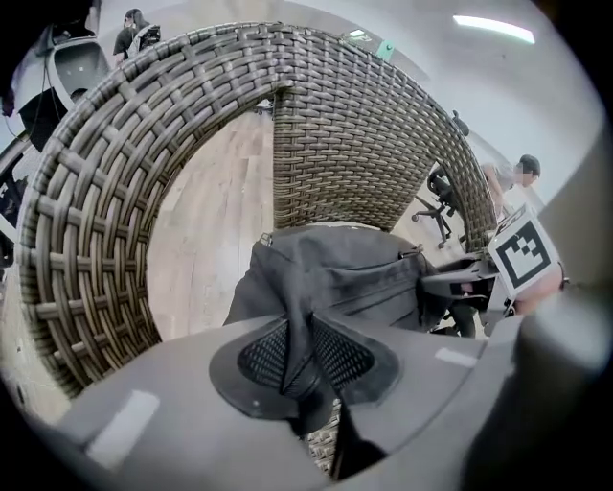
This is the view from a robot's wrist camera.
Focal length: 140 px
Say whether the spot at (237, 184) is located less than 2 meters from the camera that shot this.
yes

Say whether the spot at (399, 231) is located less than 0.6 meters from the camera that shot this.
no

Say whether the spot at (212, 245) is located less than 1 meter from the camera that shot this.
yes

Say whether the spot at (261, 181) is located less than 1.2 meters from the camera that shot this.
yes

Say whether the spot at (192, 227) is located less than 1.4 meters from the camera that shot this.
yes

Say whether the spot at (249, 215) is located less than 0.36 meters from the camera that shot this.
no

